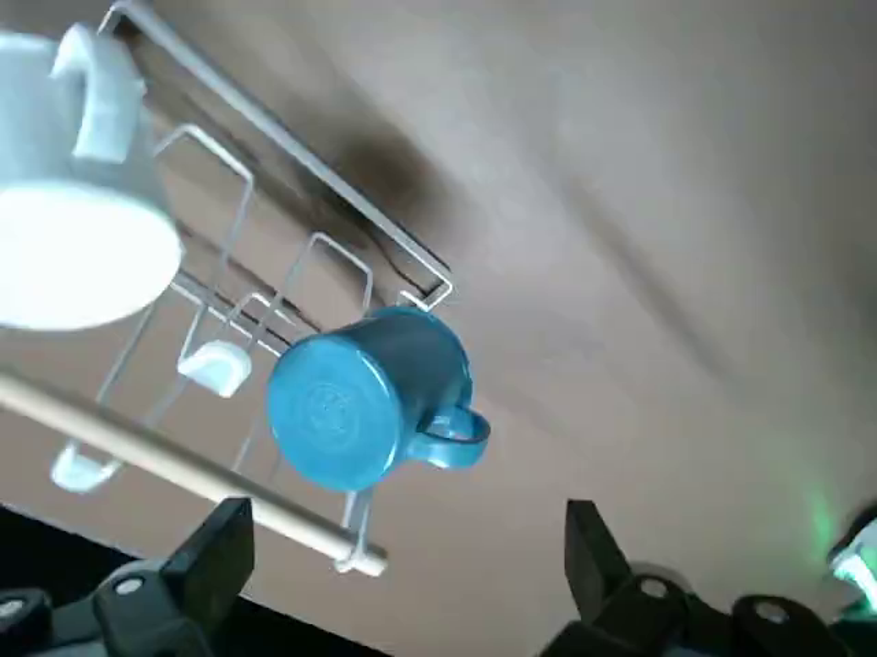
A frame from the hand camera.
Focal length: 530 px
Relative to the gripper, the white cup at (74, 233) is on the left.
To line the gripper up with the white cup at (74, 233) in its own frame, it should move 4 inches left and 3 inches up.
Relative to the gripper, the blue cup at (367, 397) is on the left.
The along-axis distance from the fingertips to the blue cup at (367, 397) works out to 2 inches.
